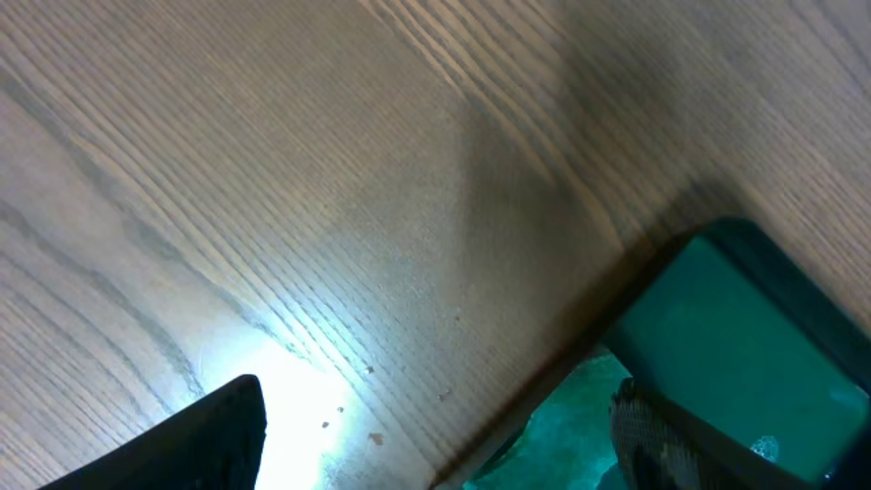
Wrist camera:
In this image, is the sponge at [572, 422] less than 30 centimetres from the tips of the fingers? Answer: yes
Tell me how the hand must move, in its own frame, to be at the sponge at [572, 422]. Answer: 7.6 centimetres right / 12.6 centimetres down / 10.8 centimetres forward
